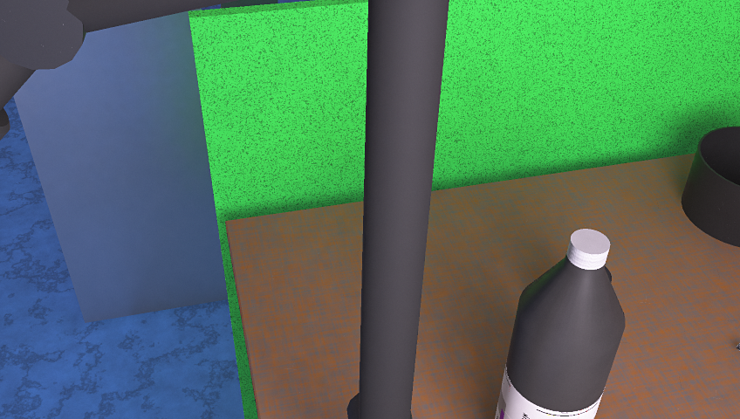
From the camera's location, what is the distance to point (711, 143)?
112.8 cm

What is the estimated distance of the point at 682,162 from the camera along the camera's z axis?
121.4 cm

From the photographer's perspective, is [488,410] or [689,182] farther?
[689,182]

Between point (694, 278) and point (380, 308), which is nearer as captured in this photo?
point (380, 308)

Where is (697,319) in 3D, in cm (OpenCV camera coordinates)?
(40.9, 13.7, 95.2)

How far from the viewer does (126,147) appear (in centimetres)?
185.6

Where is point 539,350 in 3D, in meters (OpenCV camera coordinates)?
(0.138, 0.115, 0.620)

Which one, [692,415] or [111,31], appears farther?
[111,31]

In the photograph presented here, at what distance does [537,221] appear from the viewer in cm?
109.4

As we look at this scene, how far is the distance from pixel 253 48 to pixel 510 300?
1.516 ft

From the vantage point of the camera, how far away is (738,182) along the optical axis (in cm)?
117.0

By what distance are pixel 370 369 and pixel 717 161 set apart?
32.48 inches

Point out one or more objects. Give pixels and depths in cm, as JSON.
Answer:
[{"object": "bottle", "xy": [564, 337], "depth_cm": 60.4}]

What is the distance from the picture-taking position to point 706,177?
104.9 centimetres

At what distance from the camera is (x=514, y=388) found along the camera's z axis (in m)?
0.672

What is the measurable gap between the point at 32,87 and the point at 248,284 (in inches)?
39.52

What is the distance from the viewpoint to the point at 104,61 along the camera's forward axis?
1707 mm

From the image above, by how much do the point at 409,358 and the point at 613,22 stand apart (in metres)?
0.746
